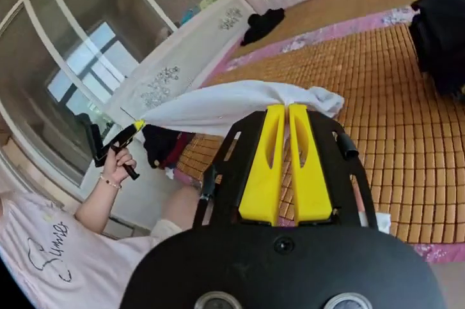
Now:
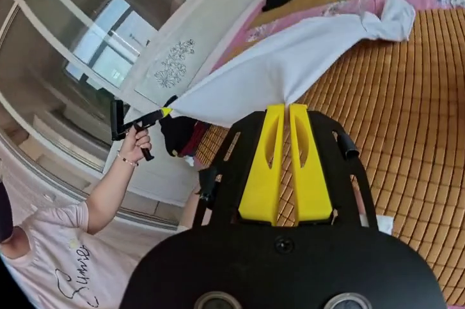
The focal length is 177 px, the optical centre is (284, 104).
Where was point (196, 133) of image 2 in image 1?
[178, 144]
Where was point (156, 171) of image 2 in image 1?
[134, 196]
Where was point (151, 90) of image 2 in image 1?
[136, 109]
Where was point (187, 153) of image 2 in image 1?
[168, 165]
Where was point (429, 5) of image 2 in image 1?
[374, 26]
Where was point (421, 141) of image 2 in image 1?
[367, 116]
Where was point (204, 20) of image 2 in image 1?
[188, 50]
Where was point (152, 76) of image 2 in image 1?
[138, 97]
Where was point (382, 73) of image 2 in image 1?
[335, 77]
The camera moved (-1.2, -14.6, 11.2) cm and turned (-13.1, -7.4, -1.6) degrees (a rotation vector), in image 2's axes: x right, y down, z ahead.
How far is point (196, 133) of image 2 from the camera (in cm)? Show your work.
Same point in image 1: (178, 144)
Lens distortion: too large to triangulate
Depth ≈ 81.2 cm
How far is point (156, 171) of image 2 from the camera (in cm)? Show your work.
Same point in image 1: (134, 196)
Lens distortion: too large to triangulate
Depth ≈ 128.3 cm
